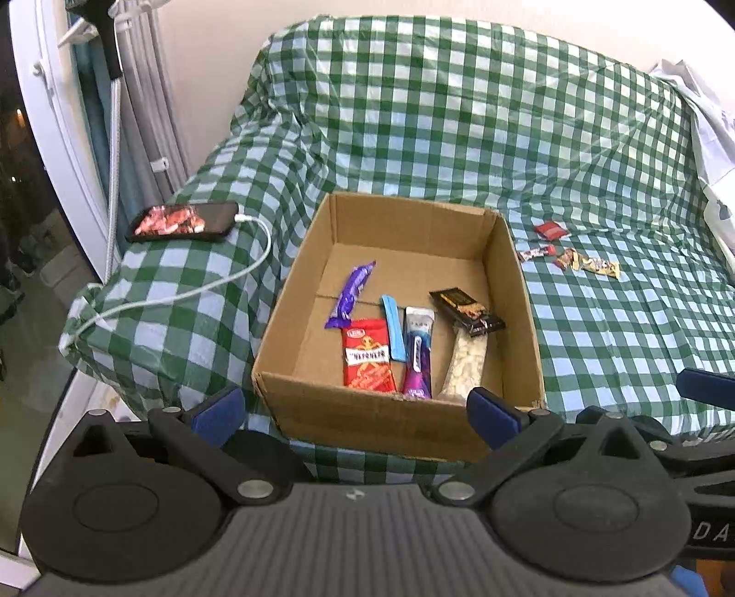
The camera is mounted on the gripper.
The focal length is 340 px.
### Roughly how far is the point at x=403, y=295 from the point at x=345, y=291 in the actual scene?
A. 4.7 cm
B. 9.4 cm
B

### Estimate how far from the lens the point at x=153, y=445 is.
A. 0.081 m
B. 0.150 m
A

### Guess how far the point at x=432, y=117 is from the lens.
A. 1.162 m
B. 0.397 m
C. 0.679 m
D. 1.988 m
C

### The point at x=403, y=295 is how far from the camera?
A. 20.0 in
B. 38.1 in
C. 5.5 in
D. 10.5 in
A

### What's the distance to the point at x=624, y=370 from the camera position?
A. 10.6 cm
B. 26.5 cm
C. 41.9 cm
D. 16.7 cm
C

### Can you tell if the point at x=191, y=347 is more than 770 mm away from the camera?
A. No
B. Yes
A

